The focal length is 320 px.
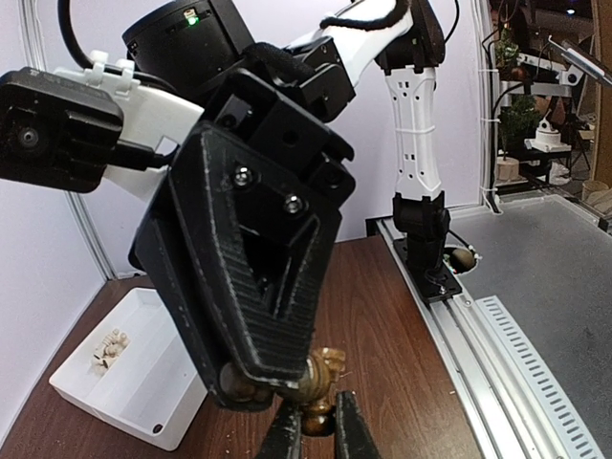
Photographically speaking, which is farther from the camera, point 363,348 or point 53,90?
point 363,348

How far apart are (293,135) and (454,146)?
656mm

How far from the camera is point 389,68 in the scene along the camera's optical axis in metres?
0.391

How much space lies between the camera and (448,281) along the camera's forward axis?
0.499 m

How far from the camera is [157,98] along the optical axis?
0.110 metres

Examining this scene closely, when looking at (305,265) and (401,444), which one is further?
(401,444)

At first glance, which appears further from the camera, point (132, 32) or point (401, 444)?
point (401, 444)

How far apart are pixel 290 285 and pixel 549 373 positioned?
1.307 ft

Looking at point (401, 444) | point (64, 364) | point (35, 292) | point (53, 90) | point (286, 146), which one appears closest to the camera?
point (53, 90)

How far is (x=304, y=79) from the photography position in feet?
0.643

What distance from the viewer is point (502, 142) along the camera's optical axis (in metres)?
0.855

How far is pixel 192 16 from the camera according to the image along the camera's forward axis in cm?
13.8

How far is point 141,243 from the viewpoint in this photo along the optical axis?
113 mm

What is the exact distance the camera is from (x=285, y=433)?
0.068 metres

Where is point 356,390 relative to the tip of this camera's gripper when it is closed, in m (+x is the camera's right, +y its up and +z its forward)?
(0.049, -0.134, 0.273)

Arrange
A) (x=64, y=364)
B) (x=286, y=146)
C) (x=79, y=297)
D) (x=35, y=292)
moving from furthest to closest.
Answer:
(x=79, y=297) > (x=35, y=292) > (x=64, y=364) > (x=286, y=146)

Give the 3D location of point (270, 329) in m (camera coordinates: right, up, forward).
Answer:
(-0.011, -0.022, 0.075)

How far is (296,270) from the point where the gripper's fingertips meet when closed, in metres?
0.044

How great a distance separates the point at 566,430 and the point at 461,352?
17.7 cm

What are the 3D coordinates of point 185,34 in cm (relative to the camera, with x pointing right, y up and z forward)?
(-7.0, 11.0, 14.0)

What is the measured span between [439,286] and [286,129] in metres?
0.446

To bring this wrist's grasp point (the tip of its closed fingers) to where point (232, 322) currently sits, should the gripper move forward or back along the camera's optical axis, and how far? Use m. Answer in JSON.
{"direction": "back", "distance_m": 0.022}

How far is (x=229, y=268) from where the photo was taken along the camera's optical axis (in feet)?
0.256

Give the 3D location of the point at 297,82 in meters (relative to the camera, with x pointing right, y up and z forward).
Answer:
(-0.011, 0.103, 0.194)

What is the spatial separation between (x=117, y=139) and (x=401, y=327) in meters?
0.437

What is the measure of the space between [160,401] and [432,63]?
1.932 feet

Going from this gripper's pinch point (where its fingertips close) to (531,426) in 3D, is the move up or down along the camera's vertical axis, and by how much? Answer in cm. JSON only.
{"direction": "down", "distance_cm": 15.3}
